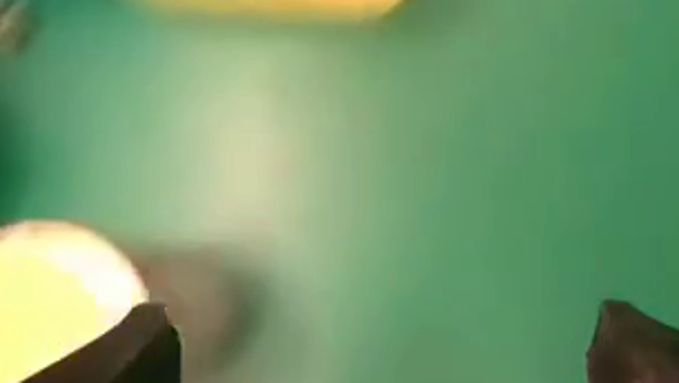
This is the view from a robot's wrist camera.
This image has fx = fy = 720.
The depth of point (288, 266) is 11.4 in.
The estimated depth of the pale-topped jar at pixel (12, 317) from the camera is 7.4 in.
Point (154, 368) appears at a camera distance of 3.5 in.
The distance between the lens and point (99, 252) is 7.4 in.
